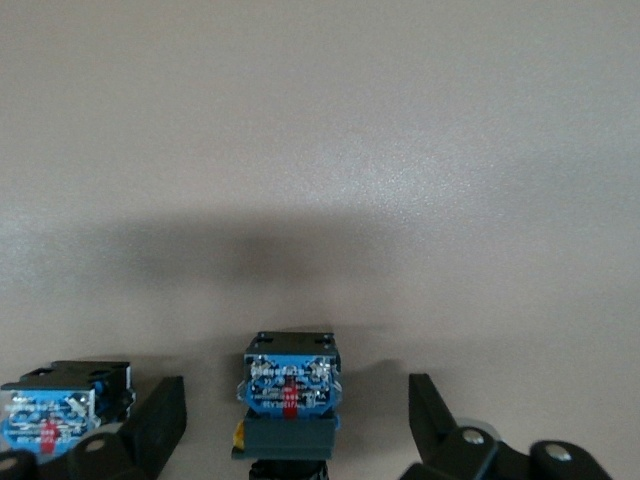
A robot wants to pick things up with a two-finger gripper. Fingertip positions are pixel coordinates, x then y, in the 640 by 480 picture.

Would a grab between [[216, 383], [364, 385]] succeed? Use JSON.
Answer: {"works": true}

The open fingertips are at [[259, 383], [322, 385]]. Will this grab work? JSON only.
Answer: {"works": false, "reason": "too_narrow"}

